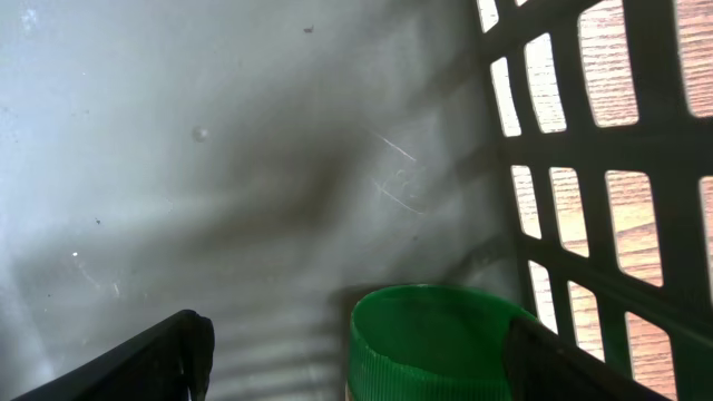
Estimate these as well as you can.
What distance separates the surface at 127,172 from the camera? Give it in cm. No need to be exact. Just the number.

16

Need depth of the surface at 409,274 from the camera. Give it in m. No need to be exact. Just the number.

0.16

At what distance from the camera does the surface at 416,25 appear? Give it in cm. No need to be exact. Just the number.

15

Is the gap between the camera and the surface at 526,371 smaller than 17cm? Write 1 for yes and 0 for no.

1

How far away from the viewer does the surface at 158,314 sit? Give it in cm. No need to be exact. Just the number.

17

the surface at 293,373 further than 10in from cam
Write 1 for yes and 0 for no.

0

